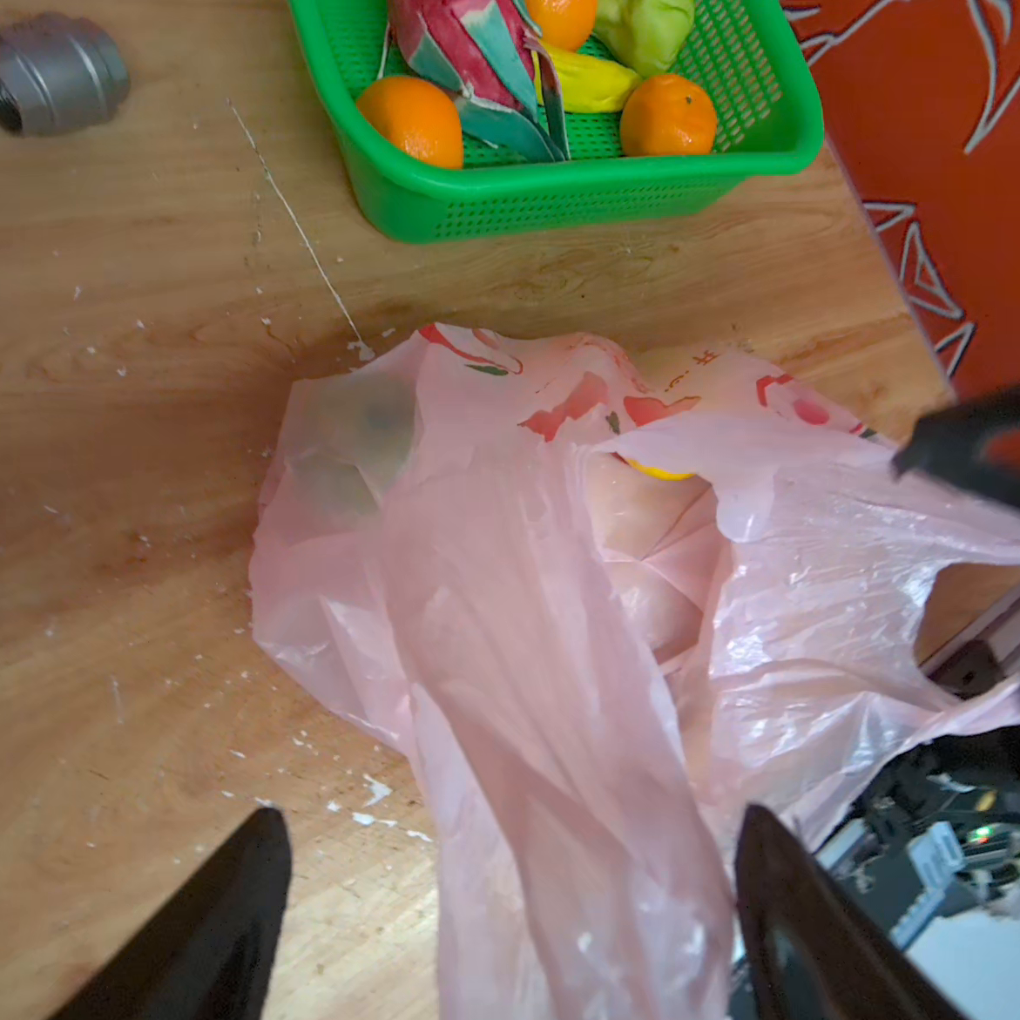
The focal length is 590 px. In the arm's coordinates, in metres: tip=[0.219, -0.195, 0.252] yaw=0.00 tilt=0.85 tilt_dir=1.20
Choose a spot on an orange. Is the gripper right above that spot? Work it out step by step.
Orange: at (403, 106)
Where the gripper would land: (332, 746)
Error right in the image ≈ 0.006 m
Error up in the image ≈ 0.327 m
Image right, in the arm's axes = (cos(yaw), sin(yaw)) = (cos(0.00), sin(0.00)) = (1.000, 0.000)
Image up, in the arm's axes = (-sin(yaw), cos(yaw)) = (0.000, 1.000)
Move = error right * image right + error up * image up = 0.006 * (1.000, 0.000) + 0.327 * (0.000, 1.000) = (0.006, 0.327) m
New position = tip + move = (0.219, -0.195) + (0.006, 0.327) = (0.225, 0.132) m
Length of the move = sqrt(0.006^2 + 0.327^2) = 0.327 m
Lined up (within 0.02 m)? 0.327 >= 0.02, so no
